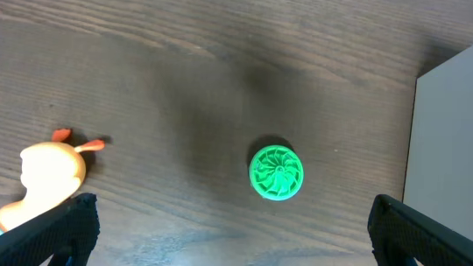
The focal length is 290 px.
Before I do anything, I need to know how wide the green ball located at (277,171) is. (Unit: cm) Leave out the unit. 5.1
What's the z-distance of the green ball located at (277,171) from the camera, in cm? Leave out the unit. 26.8
